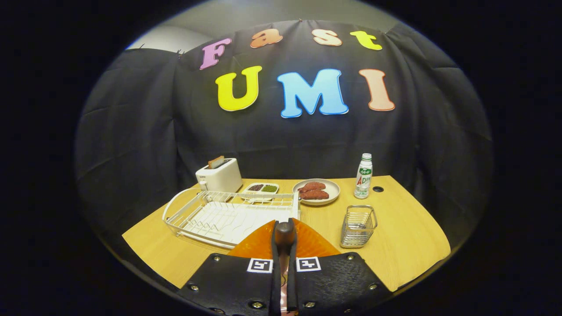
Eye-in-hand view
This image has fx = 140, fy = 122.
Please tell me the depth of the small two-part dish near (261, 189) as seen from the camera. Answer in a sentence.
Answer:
The z-distance from the camera to the small two-part dish near (261, 189) is 25.9 inches.
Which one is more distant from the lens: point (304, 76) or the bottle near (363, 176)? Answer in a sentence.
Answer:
Comparing how far point (304, 76) and the bottle near (363, 176) are from the camera, the farther is point (304, 76).
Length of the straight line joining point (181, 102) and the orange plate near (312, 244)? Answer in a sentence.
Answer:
The distance from point (181, 102) to the orange plate near (312, 244) is 47.7 inches.
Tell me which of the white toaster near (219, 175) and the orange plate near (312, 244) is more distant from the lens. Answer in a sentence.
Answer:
Between the orange plate near (312, 244) and the white toaster near (219, 175), the one that lies farther from the camera is the white toaster.
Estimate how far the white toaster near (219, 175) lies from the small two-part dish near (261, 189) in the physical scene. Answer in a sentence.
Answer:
From the small two-part dish near (261, 189) to the white toaster near (219, 175) it is 8.3 inches.
